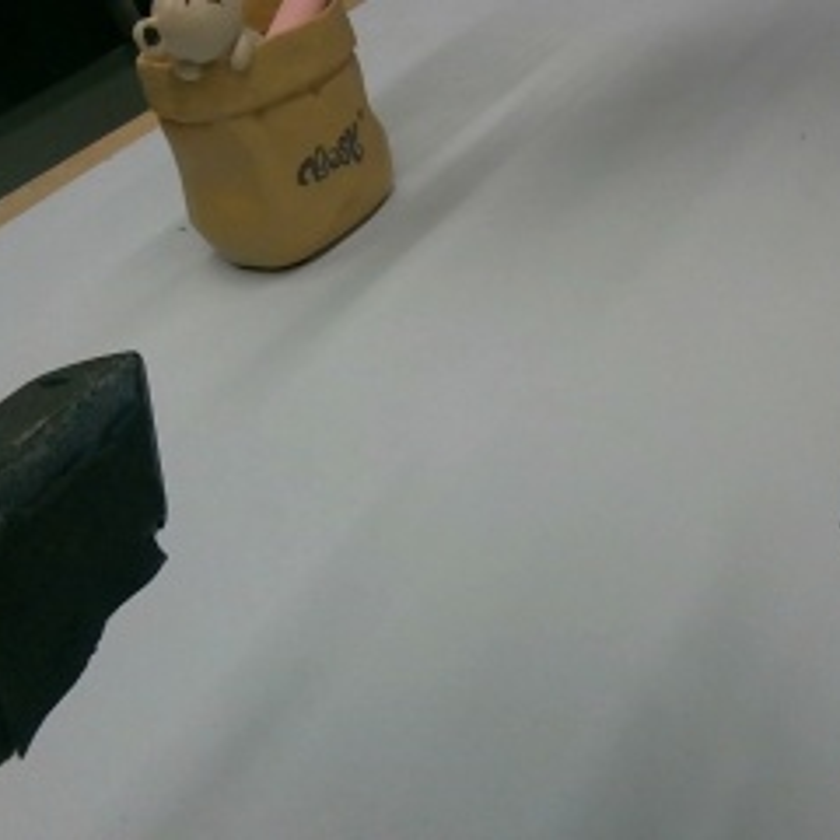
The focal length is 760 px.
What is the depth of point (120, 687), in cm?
17.5
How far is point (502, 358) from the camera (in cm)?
22.9
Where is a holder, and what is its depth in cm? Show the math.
Position in the image: (271, 148)
Opposite edges: (170, 145), (369, 103)
Apparent size = √((369 - 170)² + (145 - 103)²) = 203 px
Actual size ≈ 7.4 cm
Distance = focal length × actual size / apparent size = 760 × 7.4 / 203 = 27.7 cm
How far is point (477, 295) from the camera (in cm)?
25.4
